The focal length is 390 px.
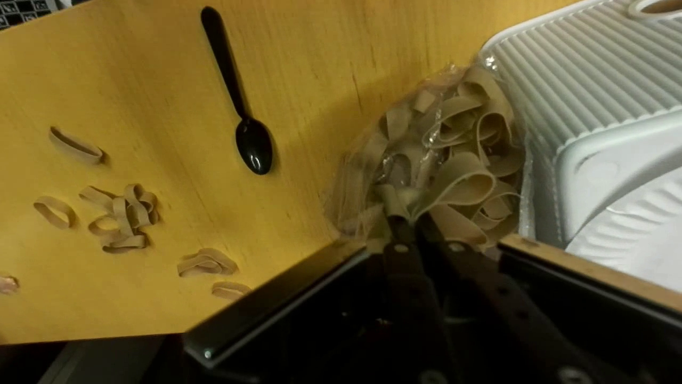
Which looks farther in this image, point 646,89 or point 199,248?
point 199,248

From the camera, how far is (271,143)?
0.398 meters

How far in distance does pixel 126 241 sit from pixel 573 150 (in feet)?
1.647

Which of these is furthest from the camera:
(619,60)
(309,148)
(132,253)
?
(132,253)

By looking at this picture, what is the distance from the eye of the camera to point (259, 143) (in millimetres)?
390

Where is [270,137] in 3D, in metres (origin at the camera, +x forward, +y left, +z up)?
(0.395, 0.070, 0.055)

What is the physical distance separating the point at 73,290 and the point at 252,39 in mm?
489

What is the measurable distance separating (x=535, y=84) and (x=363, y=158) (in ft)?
0.385

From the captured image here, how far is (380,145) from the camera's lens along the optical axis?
0.247 metres

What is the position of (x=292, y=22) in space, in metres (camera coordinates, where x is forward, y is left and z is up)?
(0.330, 0.040, 0.143)

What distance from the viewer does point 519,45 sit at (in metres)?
0.293

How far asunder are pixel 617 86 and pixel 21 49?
494 mm

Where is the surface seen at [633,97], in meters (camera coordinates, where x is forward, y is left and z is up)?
(0.198, -0.149, 0.048)

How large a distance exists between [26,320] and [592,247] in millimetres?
805

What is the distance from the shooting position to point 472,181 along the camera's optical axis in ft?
0.598

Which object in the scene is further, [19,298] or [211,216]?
[19,298]

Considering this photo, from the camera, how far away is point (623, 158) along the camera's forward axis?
0.186 m

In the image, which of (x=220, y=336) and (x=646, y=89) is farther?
(x=646, y=89)

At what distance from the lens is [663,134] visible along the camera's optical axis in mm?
179

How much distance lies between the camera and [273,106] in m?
0.375

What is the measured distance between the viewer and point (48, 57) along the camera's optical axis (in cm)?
38.0

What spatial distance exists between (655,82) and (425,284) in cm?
18.7

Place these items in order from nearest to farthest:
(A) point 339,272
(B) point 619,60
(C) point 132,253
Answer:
(A) point 339,272 < (B) point 619,60 < (C) point 132,253
